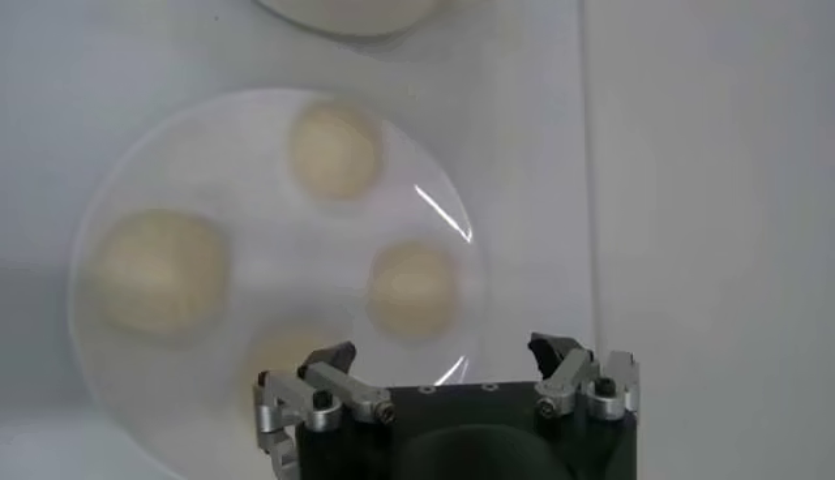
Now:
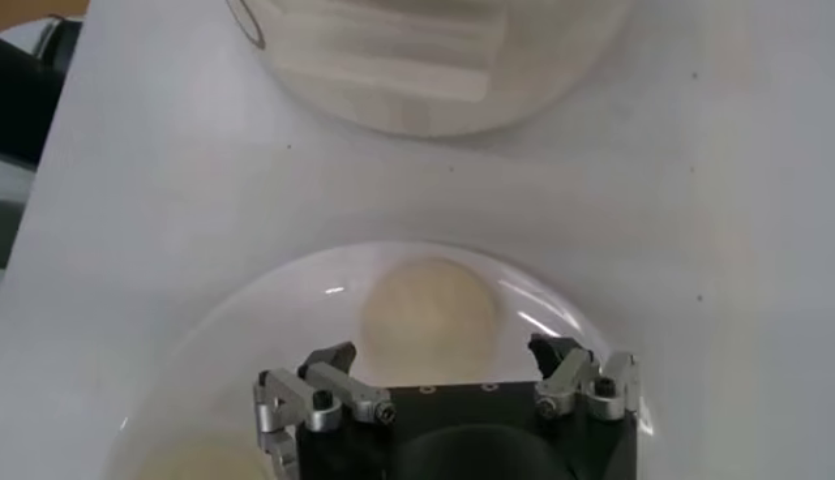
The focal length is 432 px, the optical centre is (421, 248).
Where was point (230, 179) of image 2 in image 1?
[165, 31]
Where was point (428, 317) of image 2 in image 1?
[330, 149]
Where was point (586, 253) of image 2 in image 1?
[427, 128]
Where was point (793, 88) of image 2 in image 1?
[540, 51]
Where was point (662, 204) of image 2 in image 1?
[470, 105]
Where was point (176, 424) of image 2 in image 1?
[141, 203]
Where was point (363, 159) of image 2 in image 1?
[275, 38]
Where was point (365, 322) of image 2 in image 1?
[286, 148]
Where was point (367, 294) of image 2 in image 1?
[288, 127]
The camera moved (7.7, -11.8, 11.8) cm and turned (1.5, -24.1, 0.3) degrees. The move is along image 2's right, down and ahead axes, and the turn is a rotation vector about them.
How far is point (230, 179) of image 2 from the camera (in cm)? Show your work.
In image 1: (165, 31)
Lens distortion: small
Corrected for the turn = (165, 31) rotated by (-1.5, 24.1, -0.3) degrees = (372, 74)
Disparity in x = 372 - 230 = 142 px
Pixels from centre = 372 - 421 = -49 px
Depth = (focal length × move right - pixels from centre × move ahead) / disparity = (432 × 7.7 - (-49) × 11.8) / 142 = (3326.4 - (-578.2)) / 142 = 3904.6 / 142 = 27.5 cm
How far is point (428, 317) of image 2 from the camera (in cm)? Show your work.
In image 1: (330, 149)
Lens distortion: small
Corrected for the turn = (330, 149) rotated by (-1.5, 24.1, -0.3) degrees = (514, 161)
Disparity in y = 161 - 317 = -156 px
Pixels from centre = 161 - 248 = -87 px
Depth = (focal length × move down - pixels from centre × move ahead) / disparity = (432 × (-11.8) - (-87) × 11.8) / (-156) = (-5097.6 - (-1026.6)) / (-156) = -4071 / (-156) = 26.1 cm
